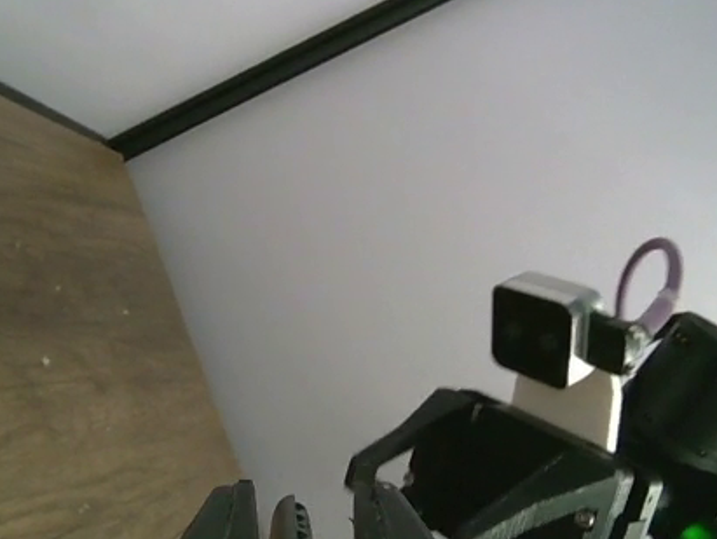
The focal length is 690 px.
### what depth is the spot at pixel (x=710, y=13) at
Give it in centimeters. Don't use digits.
eighty-seven centimetres

### Less than 200 centimetres from the camera: is that where the spot at pixel (x=290, y=95) is? Yes or no?
yes

### So is the spot at pixel (x=105, y=2) further from the camera than 27 centimetres, would you say? Yes or no?
yes

### Say the depth of the spot at pixel (x=157, y=538). Give it in centimeters. Don't use digits.
fifty-eight centimetres

### Where along the depth axis is the spot at pixel (x=81, y=210), counting from the camera (centimeters)? Don't use digits.
seventy centimetres

